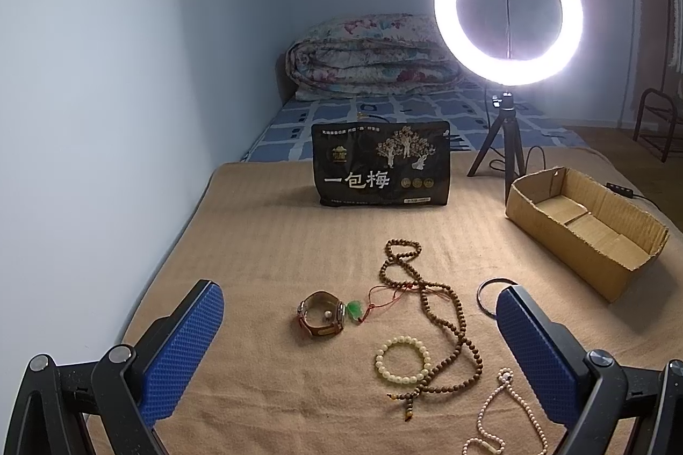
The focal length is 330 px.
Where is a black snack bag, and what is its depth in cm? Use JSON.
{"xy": [381, 172], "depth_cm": 56.4}
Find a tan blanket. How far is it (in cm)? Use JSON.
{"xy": [258, 433], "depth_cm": 24.9}
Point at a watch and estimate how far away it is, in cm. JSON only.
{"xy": [322, 321], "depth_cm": 37.6}
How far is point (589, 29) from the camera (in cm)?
148.5
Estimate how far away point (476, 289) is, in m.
0.397
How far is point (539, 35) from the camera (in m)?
0.449
